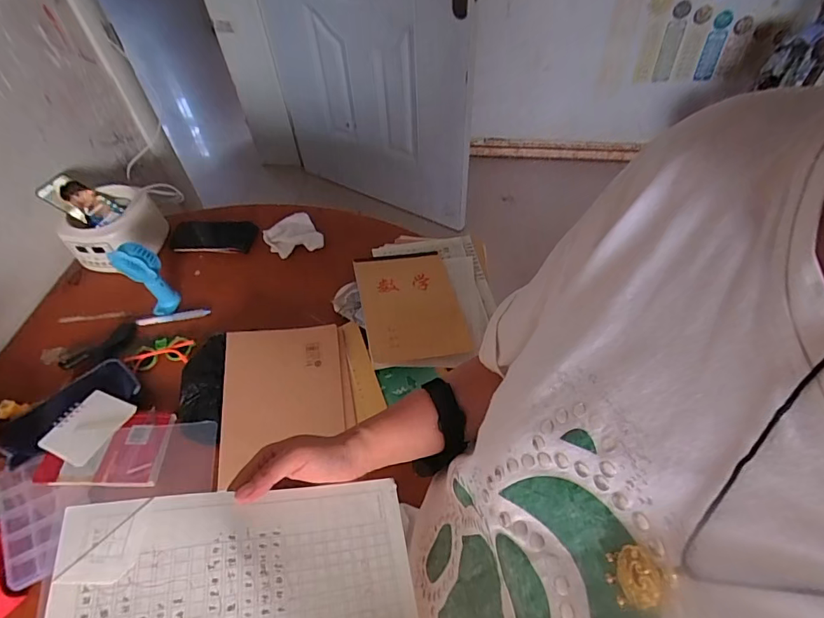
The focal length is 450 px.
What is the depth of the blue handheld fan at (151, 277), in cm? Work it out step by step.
Endpoints: (120, 244), (177, 310)
Real size ≈ 14.9 cm
Size in pixels = √((177 - 120)² + (310 - 244)²) = 87 px
Depth = focal length · real size / size in pixels = 450 · 14.9 / 87 = 77.1 cm
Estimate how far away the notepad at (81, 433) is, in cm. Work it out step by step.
Endpoints: (116, 397), (58, 457)
Real size ≈ 12.1 cm
Size in pixels = √((116 - 58)² + (457 - 397)²) = 83 px
Depth = focal length · real size / size in pixels = 450 · 12.1 / 83 = 65.6 cm
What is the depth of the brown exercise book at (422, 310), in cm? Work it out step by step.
Endpoints: (405, 255), (426, 363)
Real size ≈ 19.7 cm
Size in pixels = √((426 - 405)² + (363 - 255)²) = 110 px
Depth = focal length · real size / size in pixels = 450 · 19.7 / 110 = 80.6 cm
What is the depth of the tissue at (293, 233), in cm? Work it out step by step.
Endpoints: (270, 249), (315, 226)
Real size ≈ 10.3 cm
Size in pixels = √((315 - 270)² + (249 - 226)²) = 51 px
Depth = focal length · real size / size in pixels = 450 · 10.3 / 51 = 90.9 cm
